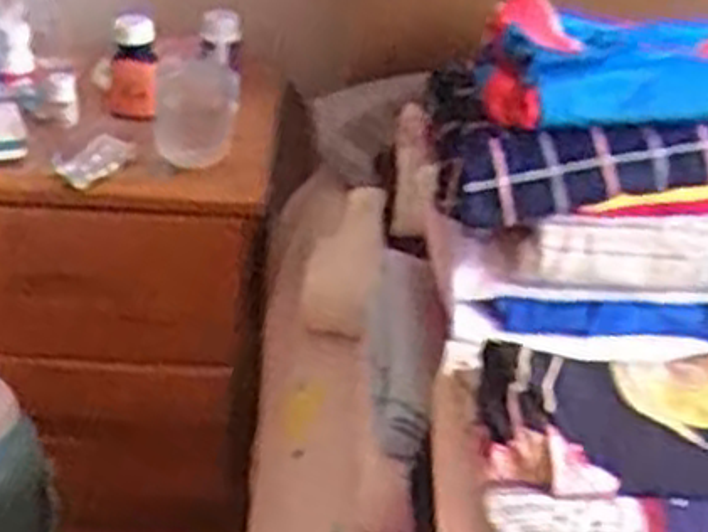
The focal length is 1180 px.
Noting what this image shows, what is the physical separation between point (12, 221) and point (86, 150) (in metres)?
0.107

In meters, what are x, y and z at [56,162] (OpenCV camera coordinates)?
(-0.288, -0.100, 1.135)

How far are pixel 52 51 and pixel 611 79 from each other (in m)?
0.768

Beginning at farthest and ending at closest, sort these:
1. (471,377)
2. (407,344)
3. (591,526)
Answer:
(407,344) → (471,377) → (591,526)

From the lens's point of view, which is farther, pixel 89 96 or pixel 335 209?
pixel 89 96

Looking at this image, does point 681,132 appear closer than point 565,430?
No

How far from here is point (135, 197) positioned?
3.649ft

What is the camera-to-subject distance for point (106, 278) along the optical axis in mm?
1135

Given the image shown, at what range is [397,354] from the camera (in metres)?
0.859

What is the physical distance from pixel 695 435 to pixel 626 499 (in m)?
0.079

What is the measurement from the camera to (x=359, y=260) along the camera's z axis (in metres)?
1.052

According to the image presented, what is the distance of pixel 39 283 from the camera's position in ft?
3.747

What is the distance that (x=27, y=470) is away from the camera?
3.275 feet

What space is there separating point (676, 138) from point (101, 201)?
0.558 metres

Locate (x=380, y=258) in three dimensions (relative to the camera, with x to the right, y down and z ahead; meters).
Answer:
(0.023, -0.006, 1.019)

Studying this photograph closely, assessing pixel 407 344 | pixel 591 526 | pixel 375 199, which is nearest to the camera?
pixel 591 526

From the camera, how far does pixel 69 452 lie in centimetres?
123.6

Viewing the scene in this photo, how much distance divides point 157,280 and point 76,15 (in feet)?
1.165

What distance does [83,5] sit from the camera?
1.310m

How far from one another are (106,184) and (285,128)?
0.369 metres

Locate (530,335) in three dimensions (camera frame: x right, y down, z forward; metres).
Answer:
(0.116, 0.046, 0.778)

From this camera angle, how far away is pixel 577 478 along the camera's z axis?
0.646m

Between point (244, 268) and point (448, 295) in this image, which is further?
point (244, 268)
